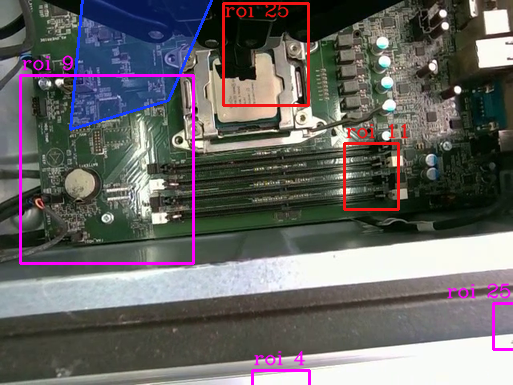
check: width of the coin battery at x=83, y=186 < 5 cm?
Yes
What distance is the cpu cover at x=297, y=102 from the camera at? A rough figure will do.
Approximately 21 cm
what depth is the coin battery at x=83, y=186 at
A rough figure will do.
Approximately 20 cm
